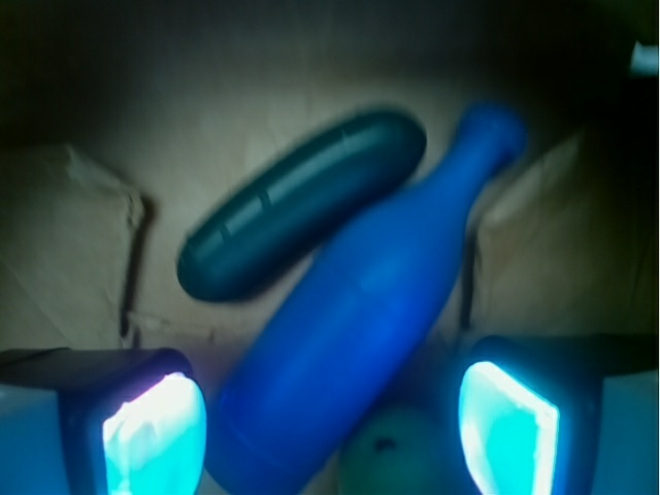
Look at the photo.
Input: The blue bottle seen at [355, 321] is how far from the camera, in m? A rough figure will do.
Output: The camera is 0.07 metres from the blue bottle seen at [355, 321].
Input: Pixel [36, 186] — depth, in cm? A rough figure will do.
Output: It's 10 centimetres away.
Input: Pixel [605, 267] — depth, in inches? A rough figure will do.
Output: About 4 inches from the camera.
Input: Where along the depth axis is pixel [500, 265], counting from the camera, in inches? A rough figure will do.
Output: It's roughly 4 inches from the lens.
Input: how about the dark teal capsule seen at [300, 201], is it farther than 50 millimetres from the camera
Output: Yes
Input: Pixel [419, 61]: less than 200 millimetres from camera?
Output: Yes
